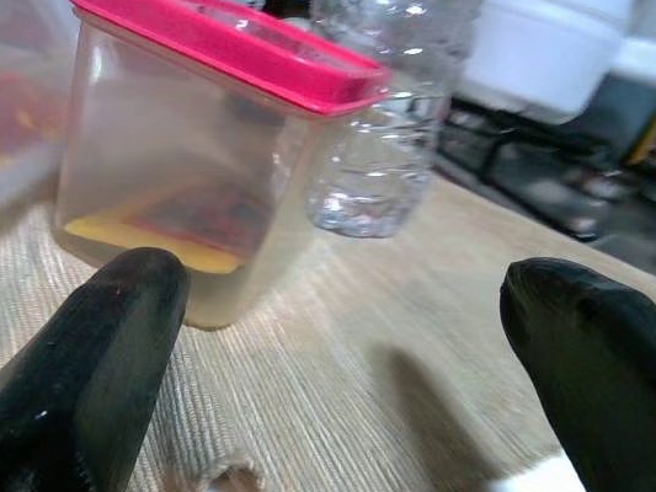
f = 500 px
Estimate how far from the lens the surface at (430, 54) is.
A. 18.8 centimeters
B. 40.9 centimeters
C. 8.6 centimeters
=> A
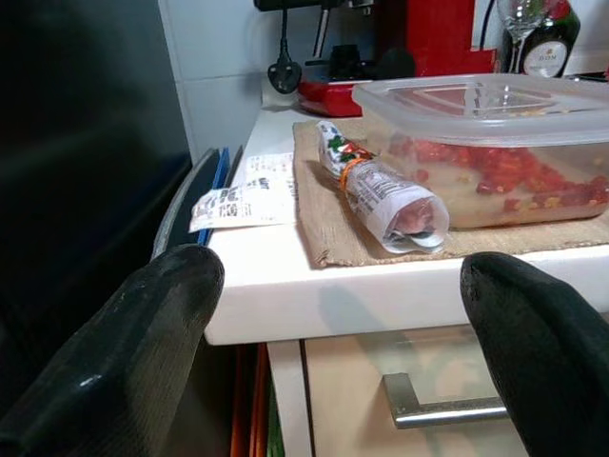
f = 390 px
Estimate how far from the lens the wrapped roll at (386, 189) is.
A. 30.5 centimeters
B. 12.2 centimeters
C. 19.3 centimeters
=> C
